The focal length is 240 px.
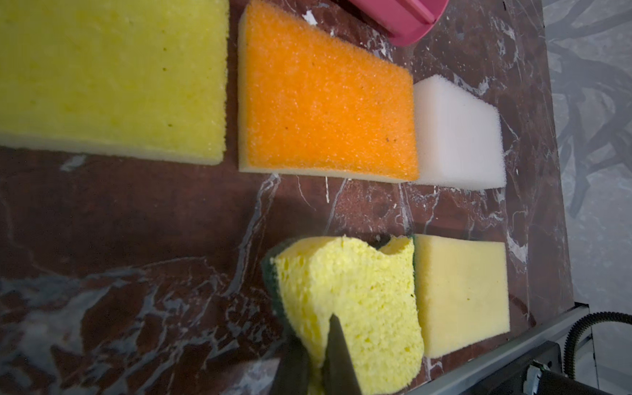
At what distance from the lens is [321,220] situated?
0.139 meters

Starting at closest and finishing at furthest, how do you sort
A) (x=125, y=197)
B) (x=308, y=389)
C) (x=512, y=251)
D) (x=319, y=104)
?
1. (x=308, y=389)
2. (x=125, y=197)
3. (x=319, y=104)
4. (x=512, y=251)

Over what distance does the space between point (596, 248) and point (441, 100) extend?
507 millimetres

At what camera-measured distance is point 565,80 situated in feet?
1.576

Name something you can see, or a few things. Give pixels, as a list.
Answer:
- green backing [276, 284]

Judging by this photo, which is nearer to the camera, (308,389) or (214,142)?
(308,389)

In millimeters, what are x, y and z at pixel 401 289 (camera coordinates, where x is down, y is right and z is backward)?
(49, 48, -138)

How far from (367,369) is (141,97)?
0.430ft

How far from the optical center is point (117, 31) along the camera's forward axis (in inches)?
3.08

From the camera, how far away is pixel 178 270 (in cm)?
9.9

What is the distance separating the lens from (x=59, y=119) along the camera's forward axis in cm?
7.0

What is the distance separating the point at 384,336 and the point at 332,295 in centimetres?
4.6

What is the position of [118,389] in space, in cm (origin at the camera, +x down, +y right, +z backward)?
(6.3, -6.9, -8.6)

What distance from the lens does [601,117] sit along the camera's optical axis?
0.437 m

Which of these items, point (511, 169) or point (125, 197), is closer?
point (125, 197)

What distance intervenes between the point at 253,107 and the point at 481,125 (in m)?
0.195

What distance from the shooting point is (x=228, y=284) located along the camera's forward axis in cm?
10.9

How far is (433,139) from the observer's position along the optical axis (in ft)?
0.550
